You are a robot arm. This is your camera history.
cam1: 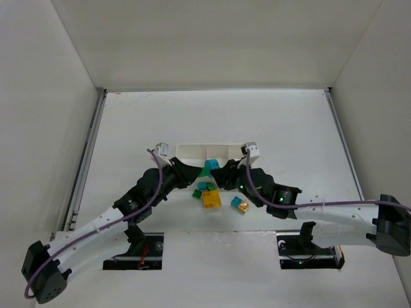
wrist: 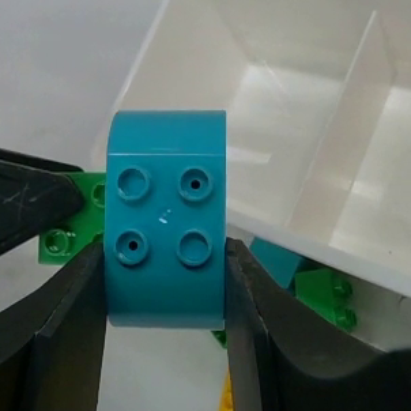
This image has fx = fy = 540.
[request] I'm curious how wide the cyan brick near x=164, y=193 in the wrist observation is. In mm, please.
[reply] about 30 millimeters
